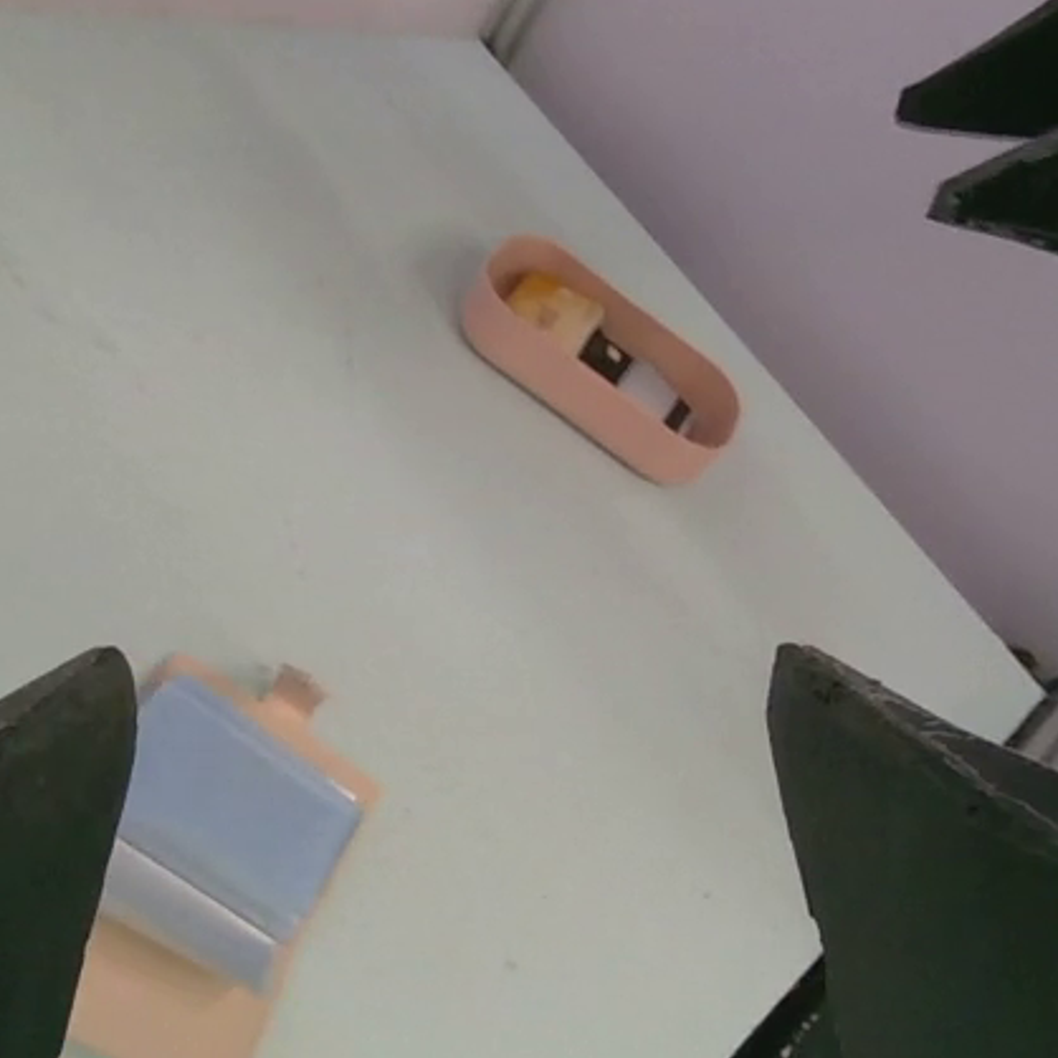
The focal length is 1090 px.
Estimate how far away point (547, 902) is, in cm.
47.0
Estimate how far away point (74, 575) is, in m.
0.452
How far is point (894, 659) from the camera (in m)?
0.698
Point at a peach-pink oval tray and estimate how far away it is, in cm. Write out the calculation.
Location: (649, 446)
Edge pixels: (482, 273), (719, 450)
Span in the image = √((719 - 482)² + (450 - 273)²) = 296 px
Actual span ≈ 18.9 cm
Distance = focal length · actual span / span in the image = 1090 · 18.9 / 296 = 69.6 cm
